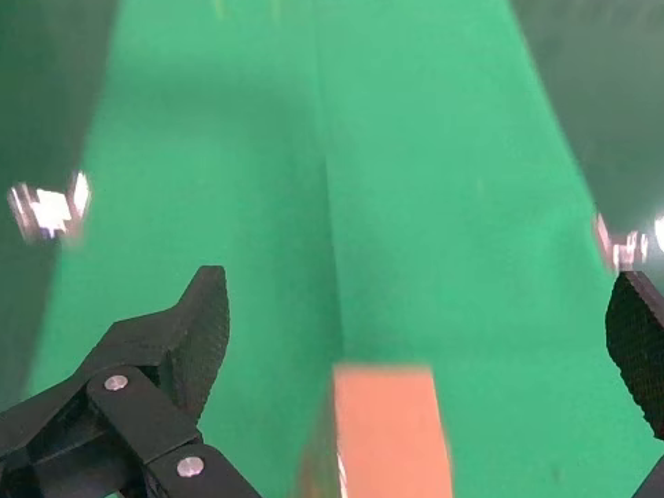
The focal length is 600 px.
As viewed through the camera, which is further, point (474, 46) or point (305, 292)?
point (474, 46)

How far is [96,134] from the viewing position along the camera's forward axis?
76.7 centimetres

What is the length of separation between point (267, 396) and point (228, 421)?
40mm

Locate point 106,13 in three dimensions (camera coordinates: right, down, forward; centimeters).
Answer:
(-33.2, -34.9, 91.7)

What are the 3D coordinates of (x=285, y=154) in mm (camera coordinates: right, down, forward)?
(-58, -119, 769)

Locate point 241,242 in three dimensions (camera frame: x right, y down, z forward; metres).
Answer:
(-0.100, -0.007, 0.682)

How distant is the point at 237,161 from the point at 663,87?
2.205 ft

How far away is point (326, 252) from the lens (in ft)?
2.229

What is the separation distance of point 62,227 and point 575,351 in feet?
1.861

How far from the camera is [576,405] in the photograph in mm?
574

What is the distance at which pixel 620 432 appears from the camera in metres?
0.558

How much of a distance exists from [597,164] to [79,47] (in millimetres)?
733

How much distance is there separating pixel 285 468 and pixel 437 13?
770 millimetres

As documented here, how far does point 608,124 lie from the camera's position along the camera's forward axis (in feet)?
2.752

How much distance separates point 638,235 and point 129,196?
0.613 metres

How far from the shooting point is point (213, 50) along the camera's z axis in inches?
34.76

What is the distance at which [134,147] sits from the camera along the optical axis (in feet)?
2.479

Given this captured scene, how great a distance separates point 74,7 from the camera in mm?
922

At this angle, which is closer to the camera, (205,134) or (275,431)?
(275,431)

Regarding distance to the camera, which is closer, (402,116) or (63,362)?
(63,362)

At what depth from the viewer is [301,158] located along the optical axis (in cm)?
76.6
